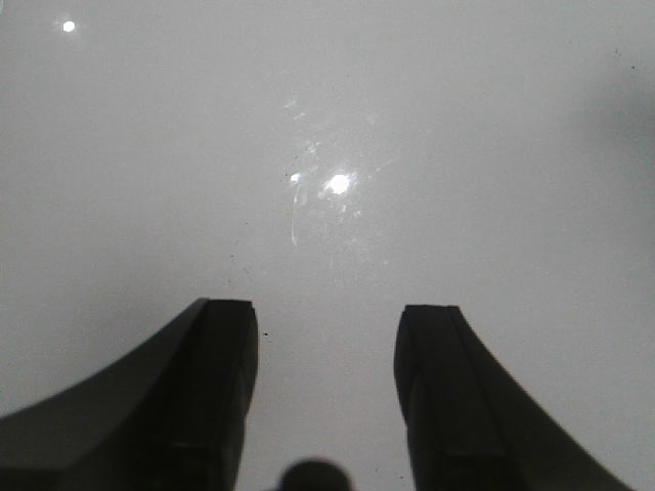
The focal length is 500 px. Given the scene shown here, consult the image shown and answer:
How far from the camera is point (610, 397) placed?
0.314 meters

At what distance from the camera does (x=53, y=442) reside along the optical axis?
6.4 centimetres

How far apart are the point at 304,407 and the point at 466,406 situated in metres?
0.280

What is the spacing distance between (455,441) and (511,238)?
31.3 centimetres

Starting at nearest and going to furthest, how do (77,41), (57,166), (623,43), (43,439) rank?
1. (43,439)
2. (623,43)
3. (57,166)
4. (77,41)

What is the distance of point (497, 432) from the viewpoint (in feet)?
0.249

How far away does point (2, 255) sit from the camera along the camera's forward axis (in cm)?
43.7

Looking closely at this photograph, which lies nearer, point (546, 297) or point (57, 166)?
point (546, 297)

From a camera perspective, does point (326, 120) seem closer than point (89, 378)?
No

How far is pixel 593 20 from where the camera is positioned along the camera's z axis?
42.9 centimetres

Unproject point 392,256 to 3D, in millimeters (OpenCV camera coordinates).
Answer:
(48, 25, 375)

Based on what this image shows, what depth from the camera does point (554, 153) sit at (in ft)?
1.266

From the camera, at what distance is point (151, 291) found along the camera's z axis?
398 millimetres

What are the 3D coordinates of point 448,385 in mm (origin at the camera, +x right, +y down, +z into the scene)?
(21, 28, 87)

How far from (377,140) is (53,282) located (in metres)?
0.292

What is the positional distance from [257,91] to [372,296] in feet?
0.727

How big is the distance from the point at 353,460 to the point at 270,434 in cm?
5.8

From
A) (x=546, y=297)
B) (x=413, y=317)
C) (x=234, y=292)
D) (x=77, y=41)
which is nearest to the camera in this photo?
(x=413, y=317)

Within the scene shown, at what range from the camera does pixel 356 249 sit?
38.2 cm

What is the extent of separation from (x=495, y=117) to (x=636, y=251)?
0.469 feet

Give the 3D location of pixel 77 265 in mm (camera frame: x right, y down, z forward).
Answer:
(-209, 35, 420)

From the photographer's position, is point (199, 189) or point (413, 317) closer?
point (413, 317)

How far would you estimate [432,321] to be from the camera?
0.107 meters
